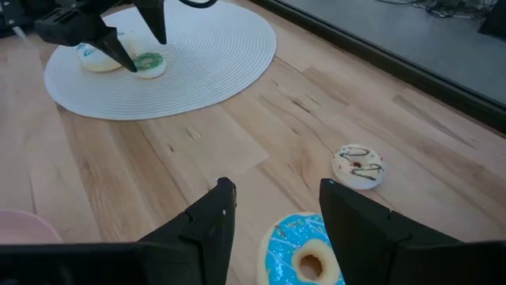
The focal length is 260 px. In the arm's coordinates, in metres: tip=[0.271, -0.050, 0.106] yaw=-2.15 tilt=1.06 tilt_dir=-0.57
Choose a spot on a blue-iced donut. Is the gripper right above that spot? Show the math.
Blue-iced donut: pixel (304, 255)
Where the gripper would land: (272, 255)
Error right in the picture ≈ 0.026 m
Error up in the picture ≈ 0.003 m
Picture right, in the arm's axes = (cos(yaw), sin(yaw)) = (cos(-2.15), sin(-2.15)) = (-0.547, -0.837)
Picture up, in the arm's axes = (-sin(yaw), cos(yaw)) = (0.837, -0.547)
Move = error right · picture right + error up · picture up = 0.026 · (-0.547, -0.837) + 0.003 · (0.837, -0.547) = (-0.012, -0.023) m
Target = tip + move = (0.271, -0.050) + (-0.012, -0.023) = (0.259, -0.073) m
Length of the move = √((-0.012)² + (-0.023)²) = 0.026 m
Lined up (within 0.02 m)? 0.026 ≥ 0.02, so no
